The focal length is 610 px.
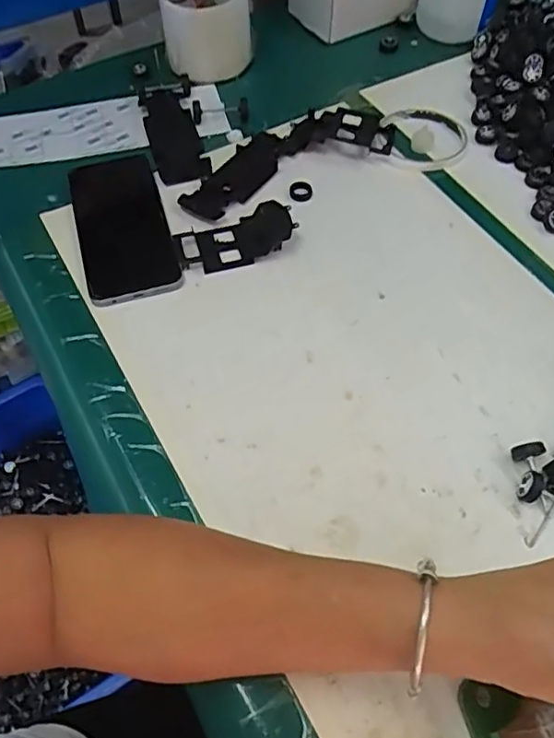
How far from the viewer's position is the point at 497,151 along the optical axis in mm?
568

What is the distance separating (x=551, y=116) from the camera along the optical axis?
0.553m

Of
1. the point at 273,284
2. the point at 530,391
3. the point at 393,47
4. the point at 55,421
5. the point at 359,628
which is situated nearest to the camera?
the point at 359,628

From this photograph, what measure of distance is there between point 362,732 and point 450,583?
109 mm

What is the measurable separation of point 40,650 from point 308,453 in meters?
0.197

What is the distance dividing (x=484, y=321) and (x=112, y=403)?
0.283m

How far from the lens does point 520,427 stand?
411 millimetres

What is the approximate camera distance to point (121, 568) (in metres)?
0.299

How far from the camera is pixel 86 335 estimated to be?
455 millimetres

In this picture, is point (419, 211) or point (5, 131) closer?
point (419, 211)

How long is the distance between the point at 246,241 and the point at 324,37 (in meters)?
0.317

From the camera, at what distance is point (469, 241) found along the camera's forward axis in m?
0.518

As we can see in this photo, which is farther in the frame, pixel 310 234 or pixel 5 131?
pixel 5 131

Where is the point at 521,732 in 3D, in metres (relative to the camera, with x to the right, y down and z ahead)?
(0.117, 0.174, 0.289)

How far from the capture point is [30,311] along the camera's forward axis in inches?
18.36

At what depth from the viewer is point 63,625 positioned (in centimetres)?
29.6

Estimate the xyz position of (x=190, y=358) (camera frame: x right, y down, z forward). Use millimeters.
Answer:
(-64, -7, 441)

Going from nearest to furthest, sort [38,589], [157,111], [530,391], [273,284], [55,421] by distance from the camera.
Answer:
[38,589] → [530,391] → [273,284] → [157,111] → [55,421]

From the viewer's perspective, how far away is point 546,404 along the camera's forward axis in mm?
421

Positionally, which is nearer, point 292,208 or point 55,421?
point 292,208

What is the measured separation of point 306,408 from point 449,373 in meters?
0.106

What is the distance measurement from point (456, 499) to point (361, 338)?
0.137m

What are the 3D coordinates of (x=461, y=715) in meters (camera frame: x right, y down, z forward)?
(0.097, 0.183, 0.318)
